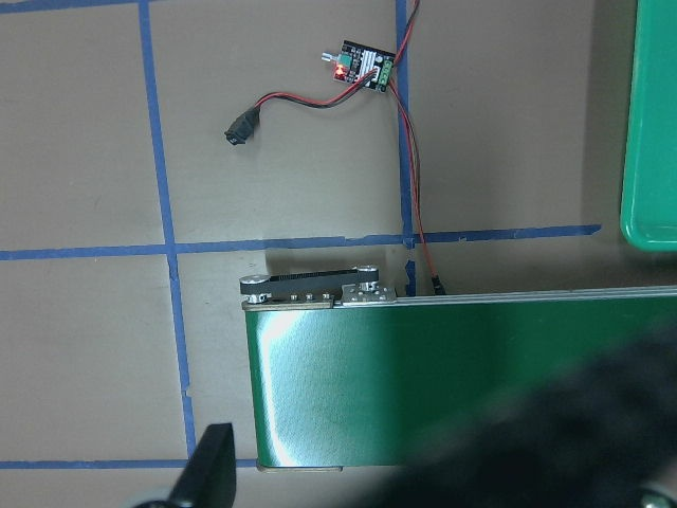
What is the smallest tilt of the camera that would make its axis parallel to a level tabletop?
80°
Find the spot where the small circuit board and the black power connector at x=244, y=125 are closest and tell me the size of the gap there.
7.7 cm
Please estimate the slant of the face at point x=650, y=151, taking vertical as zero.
86°
